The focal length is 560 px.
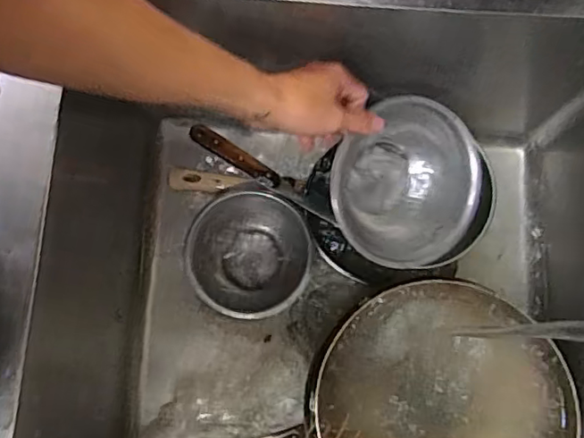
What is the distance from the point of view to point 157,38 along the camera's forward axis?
402 mm

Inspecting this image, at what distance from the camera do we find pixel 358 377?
633 mm

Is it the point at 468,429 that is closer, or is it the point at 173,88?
the point at 173,88

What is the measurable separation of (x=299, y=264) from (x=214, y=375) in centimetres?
17.1

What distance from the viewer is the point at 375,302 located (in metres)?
0.63

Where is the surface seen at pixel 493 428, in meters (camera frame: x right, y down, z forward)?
(0.225, 0.234, 0.631)

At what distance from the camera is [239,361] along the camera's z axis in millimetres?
688

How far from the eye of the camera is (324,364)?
0.64 m

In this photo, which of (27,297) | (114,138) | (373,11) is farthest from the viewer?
(114,138)

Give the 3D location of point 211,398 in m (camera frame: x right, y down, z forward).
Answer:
(-0.096, 0.213, 0.672)

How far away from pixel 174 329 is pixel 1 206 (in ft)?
1.08

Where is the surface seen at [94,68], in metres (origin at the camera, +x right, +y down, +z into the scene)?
(-0.134, -0.102, 0.381)

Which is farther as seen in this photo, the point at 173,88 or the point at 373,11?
the point at 373,11

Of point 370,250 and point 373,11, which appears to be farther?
point 370,250

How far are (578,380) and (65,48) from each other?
0.59m

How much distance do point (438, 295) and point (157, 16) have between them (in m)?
0.42

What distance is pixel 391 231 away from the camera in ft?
2.02

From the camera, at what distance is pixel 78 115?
71.9cm

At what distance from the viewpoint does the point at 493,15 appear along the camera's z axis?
18.79 inches

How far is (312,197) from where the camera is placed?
28.38 inches

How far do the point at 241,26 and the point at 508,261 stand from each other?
17.05 inches

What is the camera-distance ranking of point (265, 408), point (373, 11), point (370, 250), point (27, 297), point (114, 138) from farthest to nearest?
point (114, 138) > point (265, 408) > point (370, 250) > point (373, 11) > point (27, 297)

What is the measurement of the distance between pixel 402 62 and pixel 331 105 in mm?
133
